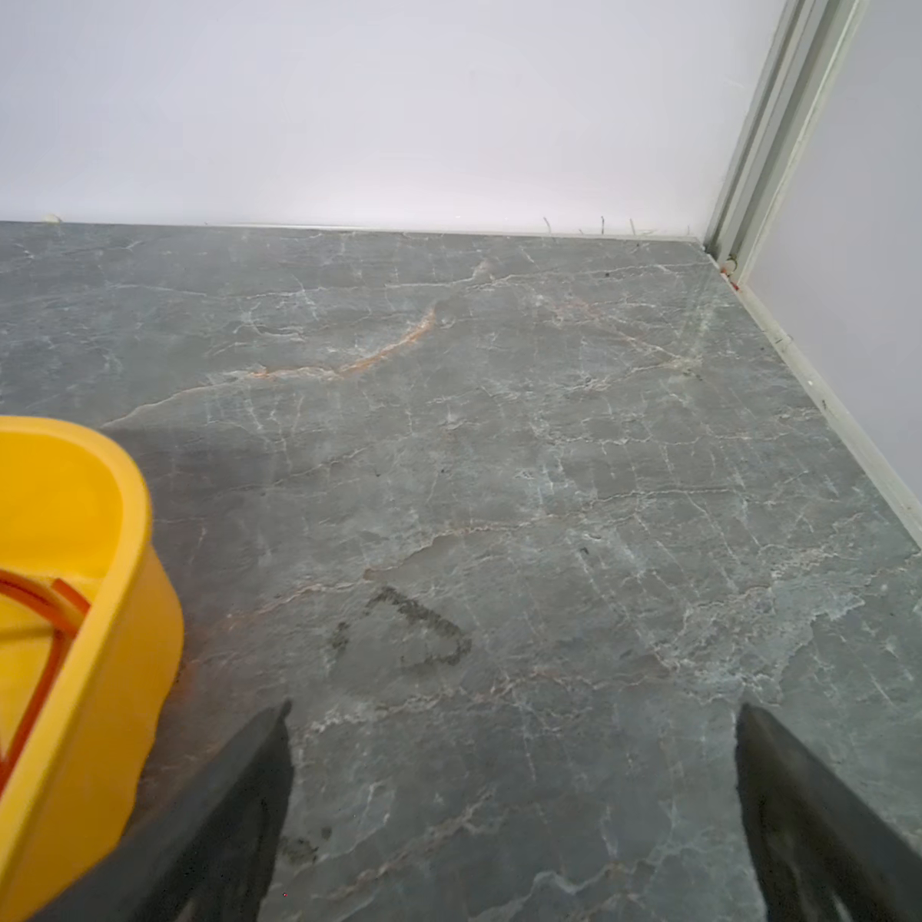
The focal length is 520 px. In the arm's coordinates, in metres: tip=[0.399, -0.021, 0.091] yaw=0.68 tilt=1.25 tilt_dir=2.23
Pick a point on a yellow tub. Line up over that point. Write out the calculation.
Yellow tub: at (18, 494)
Spot straight below the gripper: (488, 834)
Gap right in the picture ≈ -0.152 m
Gap up in the picture ≈ 0.075 m
Picture right, in the arm's axes = (cos(yaw), sin(yaw)) = (cos(0.68), sin(0.68)) = (0.778, 0.629)
Picture up, in the arm's axes = (-sin(yaw), cos(yaw)) = (-0.629, 0.778)
Move = gap right · picture right + gap up · picture up = -0.152 · (0.778, 0.629) + 0.075 · (-0.629, 0.778) = (-0.165, -0.037) m
New position = tip + move = (0.399, -0.021) + (-0.165, -0.037) = (0.234, -0.058) m
Distance to move = √((-0.165)² + (-0.037)²) = 0.169 m
Lined up already (within 0.02 m)? 0.169 ≥ 0.02, so no
